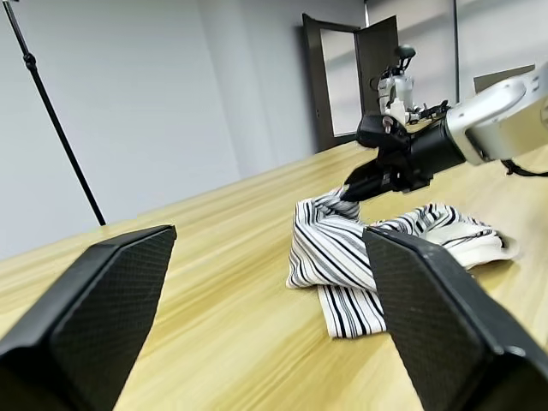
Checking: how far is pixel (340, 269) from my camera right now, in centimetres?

24.8 cm.

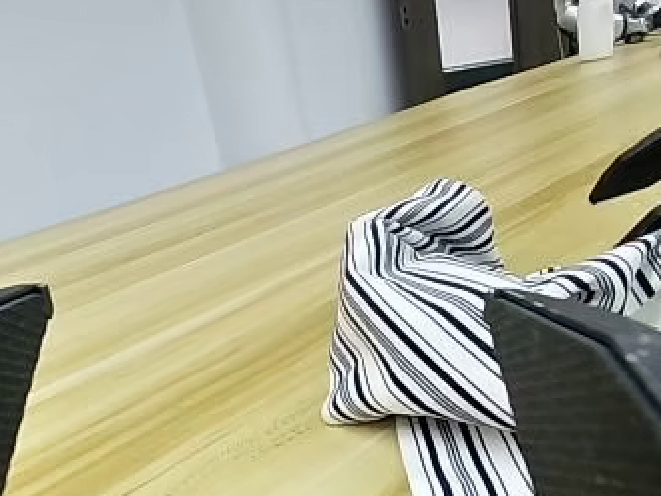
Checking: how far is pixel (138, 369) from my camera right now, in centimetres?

35.9 cm.

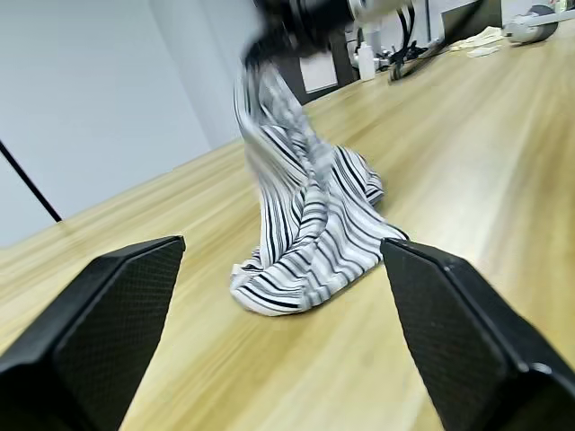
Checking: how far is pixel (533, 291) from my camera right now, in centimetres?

16.5 cm.

